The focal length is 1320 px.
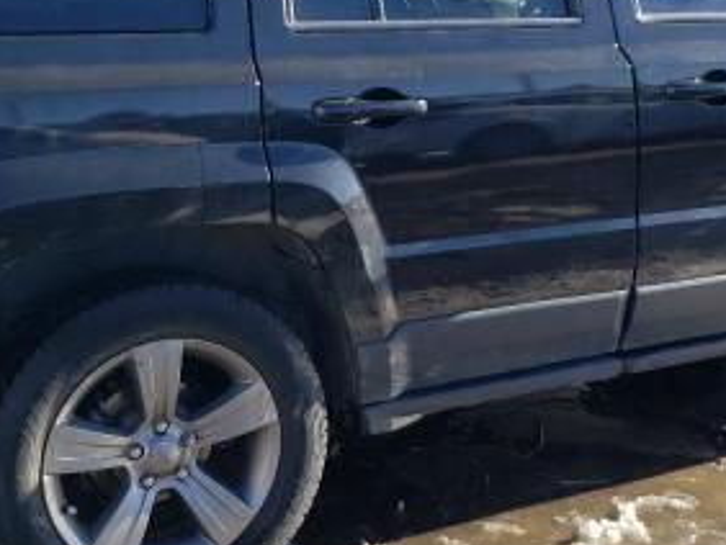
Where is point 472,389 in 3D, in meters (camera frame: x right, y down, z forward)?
(0.30, 0.32, 3.63)

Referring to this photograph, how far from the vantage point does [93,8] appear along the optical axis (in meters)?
3.04

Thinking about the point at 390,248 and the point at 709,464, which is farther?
the point at 709,464

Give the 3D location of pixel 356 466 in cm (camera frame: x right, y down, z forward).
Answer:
(-2, 61, 421)

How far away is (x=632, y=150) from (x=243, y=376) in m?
1.23

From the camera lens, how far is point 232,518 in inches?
133

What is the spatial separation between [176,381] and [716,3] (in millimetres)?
1932

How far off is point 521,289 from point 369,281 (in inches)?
18.6

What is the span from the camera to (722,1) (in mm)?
3844

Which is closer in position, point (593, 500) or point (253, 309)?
point (253, 309)

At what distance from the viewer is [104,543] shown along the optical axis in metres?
3.24

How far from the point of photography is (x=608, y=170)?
3.58 meters

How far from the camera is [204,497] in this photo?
3.34m

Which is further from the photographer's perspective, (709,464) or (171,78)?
(709,464)

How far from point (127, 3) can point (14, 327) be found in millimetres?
811

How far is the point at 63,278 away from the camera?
313cm

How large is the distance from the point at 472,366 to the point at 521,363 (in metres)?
0.16

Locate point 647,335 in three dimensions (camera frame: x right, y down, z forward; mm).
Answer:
(832, 183, 3855)

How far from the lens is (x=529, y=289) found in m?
3.58

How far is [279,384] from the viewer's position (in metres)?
3.34

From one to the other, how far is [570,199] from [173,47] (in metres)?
1.16
